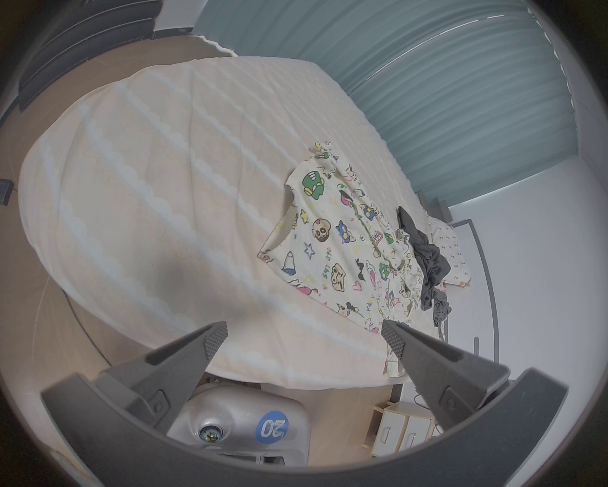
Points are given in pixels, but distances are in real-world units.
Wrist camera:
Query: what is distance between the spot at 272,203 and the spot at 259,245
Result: 69 mm
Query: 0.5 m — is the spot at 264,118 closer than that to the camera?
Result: yep
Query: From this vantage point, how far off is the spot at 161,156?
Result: 139 mm
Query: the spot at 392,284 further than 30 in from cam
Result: nope
